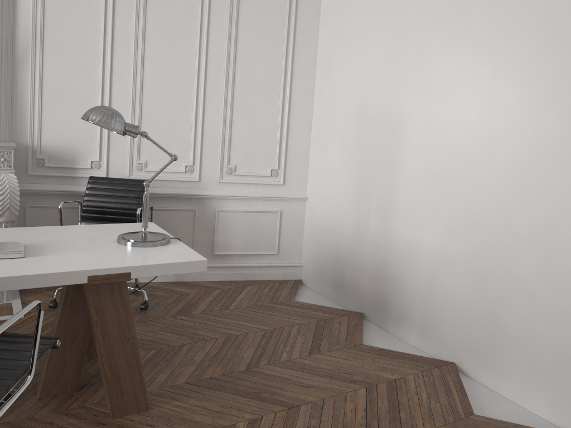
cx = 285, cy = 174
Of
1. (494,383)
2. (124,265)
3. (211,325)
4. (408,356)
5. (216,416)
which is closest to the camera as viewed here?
(124,265)

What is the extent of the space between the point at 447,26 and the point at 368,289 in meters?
2.00

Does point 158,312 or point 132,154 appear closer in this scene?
point 158,312

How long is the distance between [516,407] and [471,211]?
3.65 ft

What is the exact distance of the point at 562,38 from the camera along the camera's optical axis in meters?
2.56

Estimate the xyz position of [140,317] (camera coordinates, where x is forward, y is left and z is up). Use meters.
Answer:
(3.48, 1.02, -1.01)

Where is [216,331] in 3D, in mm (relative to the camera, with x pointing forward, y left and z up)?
(3334, 470, -1065)

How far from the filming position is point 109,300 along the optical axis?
2.21 metres

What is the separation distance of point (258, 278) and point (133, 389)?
223 centimetres

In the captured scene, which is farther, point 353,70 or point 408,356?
point 353,70

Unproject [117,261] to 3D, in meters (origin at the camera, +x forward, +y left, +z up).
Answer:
(2.22, 0.76, -0.39)

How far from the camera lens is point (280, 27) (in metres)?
4.33

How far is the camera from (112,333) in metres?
2.24

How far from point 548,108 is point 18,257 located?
271 cm

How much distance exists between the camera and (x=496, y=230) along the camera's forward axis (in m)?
2.88

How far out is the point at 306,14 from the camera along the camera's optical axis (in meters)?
4.39

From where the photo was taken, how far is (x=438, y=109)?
128 inches

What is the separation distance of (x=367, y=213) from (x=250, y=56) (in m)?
1.69

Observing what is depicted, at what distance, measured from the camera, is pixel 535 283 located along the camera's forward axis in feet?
8.78

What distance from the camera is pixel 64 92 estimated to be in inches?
154

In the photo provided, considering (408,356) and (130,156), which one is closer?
(408,356)

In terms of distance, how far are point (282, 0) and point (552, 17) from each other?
2.33 metres

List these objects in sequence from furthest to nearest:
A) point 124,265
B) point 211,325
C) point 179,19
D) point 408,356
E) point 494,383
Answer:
1. point 179,19
2. point 211,325
3. point 408,356
4. point 494,383
5. point 124,265
